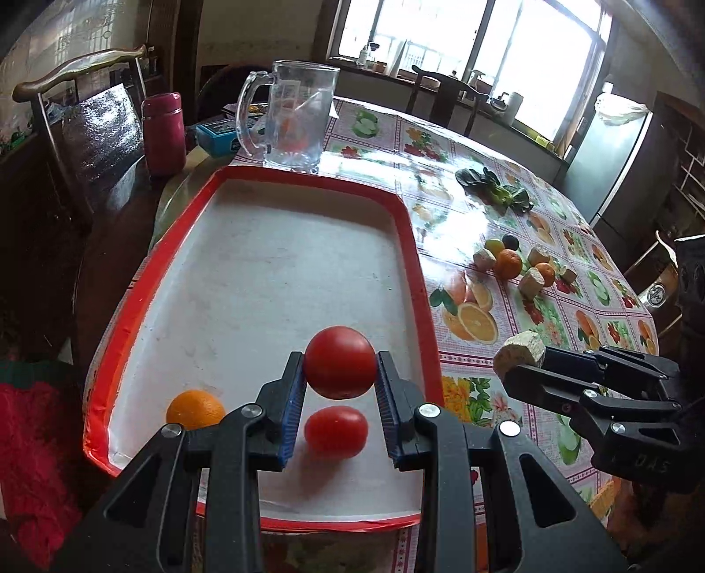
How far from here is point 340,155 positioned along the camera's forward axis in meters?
0.39

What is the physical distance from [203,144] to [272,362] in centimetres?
35.9

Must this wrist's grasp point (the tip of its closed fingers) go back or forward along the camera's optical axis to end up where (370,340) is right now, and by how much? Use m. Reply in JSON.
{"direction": "forward", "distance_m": 0.066}

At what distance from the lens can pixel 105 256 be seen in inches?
8.89

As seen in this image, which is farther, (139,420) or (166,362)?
(166,362)

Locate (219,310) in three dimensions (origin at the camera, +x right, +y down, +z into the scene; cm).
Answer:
(-8.7, 1.6, 18.4)

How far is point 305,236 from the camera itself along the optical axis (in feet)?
0.83

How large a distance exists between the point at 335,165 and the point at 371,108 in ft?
0.71

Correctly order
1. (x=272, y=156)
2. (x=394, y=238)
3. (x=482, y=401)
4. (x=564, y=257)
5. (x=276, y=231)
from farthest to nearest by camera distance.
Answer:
(x=564, y=257)
(x=272, y=156)
(x=394, y=238)
(x=276, y=231)
(x=482, y=401)

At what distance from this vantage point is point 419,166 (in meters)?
0.42

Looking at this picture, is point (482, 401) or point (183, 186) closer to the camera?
point (482, 401)

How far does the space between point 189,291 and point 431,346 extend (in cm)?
18.3

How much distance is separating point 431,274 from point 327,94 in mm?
239

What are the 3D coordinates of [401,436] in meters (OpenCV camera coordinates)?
(0.019, 0.044, 0.071)

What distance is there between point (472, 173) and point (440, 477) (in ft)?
1.76

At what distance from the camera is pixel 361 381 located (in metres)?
0.11

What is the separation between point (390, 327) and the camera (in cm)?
20.7

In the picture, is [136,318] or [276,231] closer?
[136,318]

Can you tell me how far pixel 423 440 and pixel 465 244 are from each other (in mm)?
295

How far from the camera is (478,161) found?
48.2 cm

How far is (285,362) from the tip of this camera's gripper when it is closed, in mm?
56

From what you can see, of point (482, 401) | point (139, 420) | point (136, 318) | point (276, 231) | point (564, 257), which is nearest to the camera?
point (139, 420)

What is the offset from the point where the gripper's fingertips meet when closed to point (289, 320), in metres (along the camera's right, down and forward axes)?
(-0.035, -0.012, 0.063)

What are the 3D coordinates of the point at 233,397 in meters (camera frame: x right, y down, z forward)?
(-0.065, 0.066, 0.149)

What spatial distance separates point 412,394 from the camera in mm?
89

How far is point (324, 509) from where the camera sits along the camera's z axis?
116 millimetres

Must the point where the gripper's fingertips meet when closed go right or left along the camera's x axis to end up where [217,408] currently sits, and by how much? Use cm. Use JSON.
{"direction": "left", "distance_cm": 6.3}
